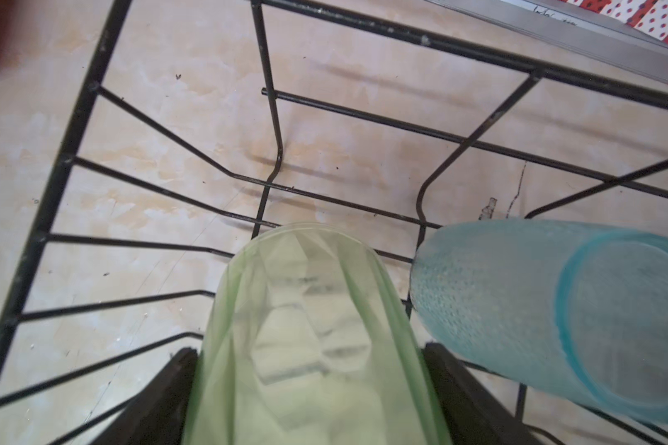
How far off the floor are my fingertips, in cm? I'd estimate 11.0 cm.
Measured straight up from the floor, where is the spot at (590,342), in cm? Its height is 12.2 cm.
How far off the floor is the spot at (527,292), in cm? Its height is 11.2 cm.
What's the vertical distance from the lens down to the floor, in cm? The camera is at 21.0 cm.
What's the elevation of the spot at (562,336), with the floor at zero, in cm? Its height is 12.0 cm.
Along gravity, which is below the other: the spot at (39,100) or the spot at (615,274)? It's the spot at (39,100).
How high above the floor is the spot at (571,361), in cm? Its height is 12.0 cm.
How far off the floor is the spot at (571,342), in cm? It's 12.1 cm up.
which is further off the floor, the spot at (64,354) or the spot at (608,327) It's the spot at (608,327).
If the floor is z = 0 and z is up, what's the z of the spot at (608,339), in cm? It's 12.3 cm up.
